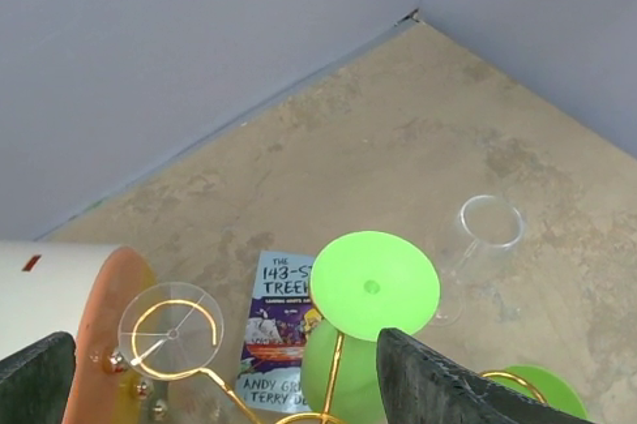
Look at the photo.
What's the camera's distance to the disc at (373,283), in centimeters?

Estimated at 30.3 centimeters.

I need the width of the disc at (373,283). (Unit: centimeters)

I'd say 7.5 centimeters.

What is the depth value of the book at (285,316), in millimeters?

600 millimeters, roughly.

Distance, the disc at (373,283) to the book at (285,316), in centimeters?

Close to 30.3 centimeters.

